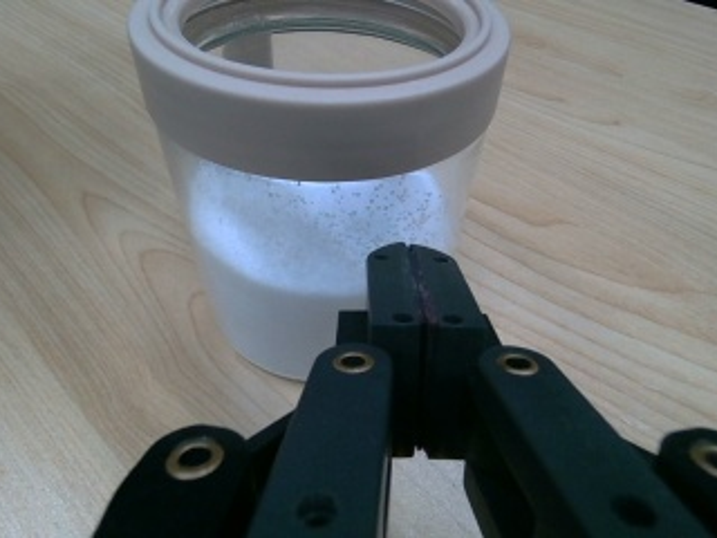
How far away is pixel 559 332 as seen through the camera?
0.527 ft

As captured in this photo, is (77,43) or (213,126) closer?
(213,126)

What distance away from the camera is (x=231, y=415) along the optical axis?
13.6 centimetres

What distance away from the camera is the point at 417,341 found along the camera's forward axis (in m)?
0.079

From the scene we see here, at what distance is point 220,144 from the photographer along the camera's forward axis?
0.086 m

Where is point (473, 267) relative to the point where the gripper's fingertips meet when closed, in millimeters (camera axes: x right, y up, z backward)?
(32, 7, -67)

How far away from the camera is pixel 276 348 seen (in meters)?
0.128

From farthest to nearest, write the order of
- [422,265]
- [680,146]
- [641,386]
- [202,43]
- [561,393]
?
1. [680,146]
2. [641,386]
3. [202,43]
4. [422,265]
5. [561,393]

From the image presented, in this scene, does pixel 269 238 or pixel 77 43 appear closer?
pixel 269 238

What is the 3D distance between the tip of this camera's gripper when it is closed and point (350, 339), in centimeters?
2.6

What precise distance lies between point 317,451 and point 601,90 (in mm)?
293

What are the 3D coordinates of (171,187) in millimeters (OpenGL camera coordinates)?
(-78, 34, -203)

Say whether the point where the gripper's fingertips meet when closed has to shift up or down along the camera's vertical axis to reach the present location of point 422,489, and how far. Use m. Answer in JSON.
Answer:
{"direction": "down", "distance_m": 0.050}

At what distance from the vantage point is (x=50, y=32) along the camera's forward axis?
0.300 meters

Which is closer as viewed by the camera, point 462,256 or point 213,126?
point 213,126

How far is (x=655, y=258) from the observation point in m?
0.186

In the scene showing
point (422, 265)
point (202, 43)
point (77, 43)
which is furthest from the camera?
point (77, 43)

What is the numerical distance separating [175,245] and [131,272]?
0.72 inches

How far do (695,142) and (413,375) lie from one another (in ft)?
0.809

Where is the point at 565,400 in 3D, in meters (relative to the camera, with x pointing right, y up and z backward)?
(0.027, -0.017, -0.064)

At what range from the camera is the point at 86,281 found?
16.8cm

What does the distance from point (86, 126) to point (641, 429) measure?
0.843 feet

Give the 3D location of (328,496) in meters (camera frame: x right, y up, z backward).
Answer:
(-0.003, -0.023, -0.050)

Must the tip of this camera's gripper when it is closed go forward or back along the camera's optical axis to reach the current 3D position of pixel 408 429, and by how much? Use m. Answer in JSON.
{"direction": "back", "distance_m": 0.030}

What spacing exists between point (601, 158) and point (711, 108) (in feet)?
0.322

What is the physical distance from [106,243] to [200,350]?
0.063 metres

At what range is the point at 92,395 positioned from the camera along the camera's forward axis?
0.457 feet
